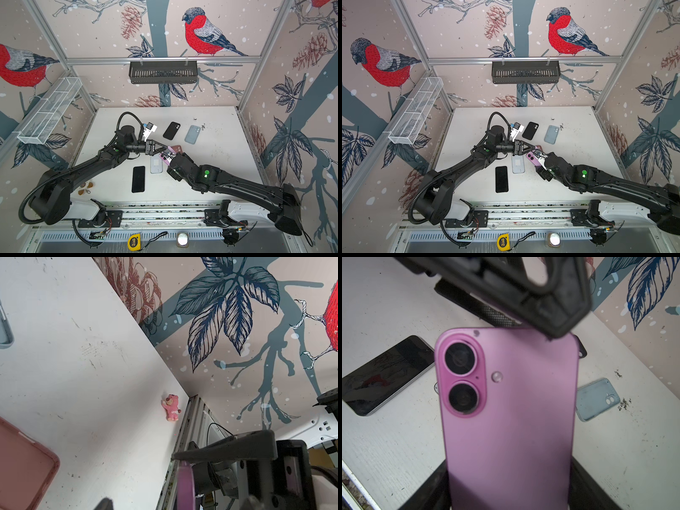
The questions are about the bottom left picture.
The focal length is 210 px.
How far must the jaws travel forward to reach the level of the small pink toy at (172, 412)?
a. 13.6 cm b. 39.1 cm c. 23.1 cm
b.
